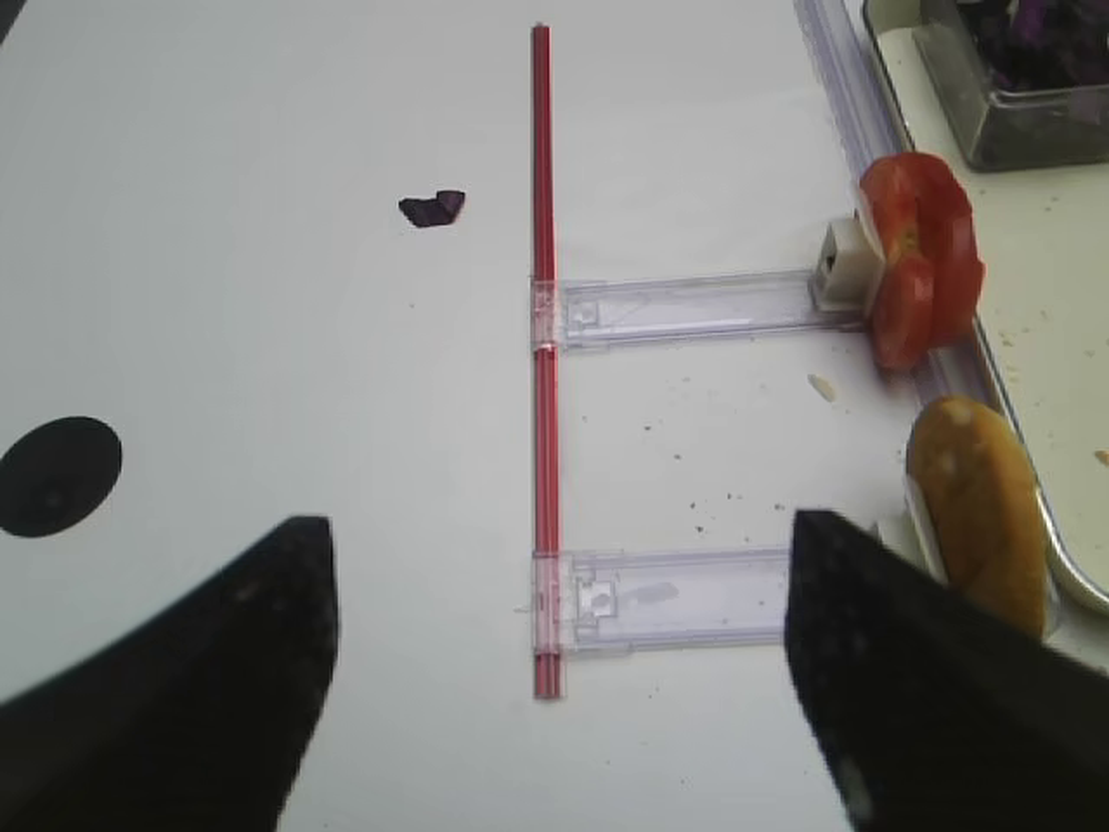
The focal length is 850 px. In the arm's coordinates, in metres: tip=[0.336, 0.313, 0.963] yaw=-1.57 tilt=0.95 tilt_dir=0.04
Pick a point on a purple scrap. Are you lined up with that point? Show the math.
Purple scrap: at (434, 208)
Spot straight below the gripper: (589, 786)
Gap right in the image ≈ -0.074 m
Gap up in the image ≈ 0.281 m
Image right, in the arm's axes = (cos(yaw), sin(yaw)) = (cos(-1.57), sin(-1.57)) = (0.001, -1.000)
Image up, in the arm's axes = (-sin(yaw), cos(yaw)) = (1.000, 0.001)
Move = gap right × image right + gap up × image up = -0.074 × (0.001, -1.000) + 0.281 × (1.000, 0.001) = (0.281, 0.074) m
New position = tip + move = (0.336, 0.313) + (0.281, 0.074) = (0.617, 0.387) m
Length of the move = √(0.281² + 0.074²) = 0.291 m
Lined up (within 0.02 m)? 0.291 ≥ 0.02, so no
